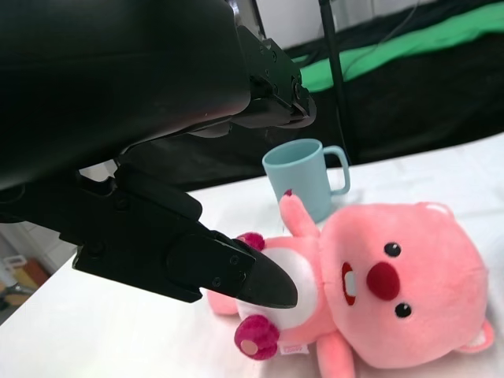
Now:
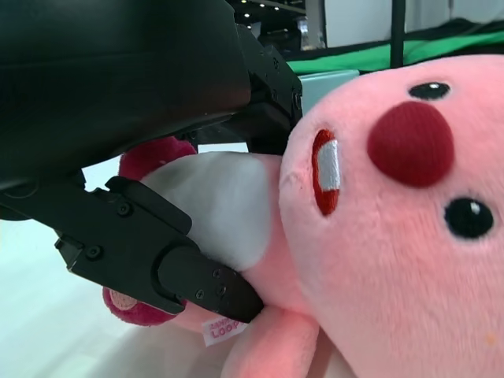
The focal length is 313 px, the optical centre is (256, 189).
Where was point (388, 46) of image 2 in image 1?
[331, 63]
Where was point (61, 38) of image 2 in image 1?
on the gripper
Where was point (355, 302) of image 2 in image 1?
[363, 344]
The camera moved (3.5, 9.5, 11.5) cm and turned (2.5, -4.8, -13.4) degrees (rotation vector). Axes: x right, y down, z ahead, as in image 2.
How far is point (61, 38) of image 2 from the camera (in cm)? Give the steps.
Match in image 1: it moves with the camera, so can't triangulate
Depth ≈ 5.5 cm
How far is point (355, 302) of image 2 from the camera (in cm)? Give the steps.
Match in image 1: (363, 344)
Lens distortion: small
With the camera's turn undone = (363, 344) rotated by (-2.5, 4.8, 13.4) degrees = (353, 391)
Disparity in y = 391 - 302 = 89 px
Pixels from centre = 391 - 189 = 202 px
Depth = (focal length × move down - pixels from centre × move ahead) / disparity = (313 × 9.5 - 202 × 11.5) / 89 = (2973.5 - 2323) / 89 = 650.5 / 89 = 7.3 cm
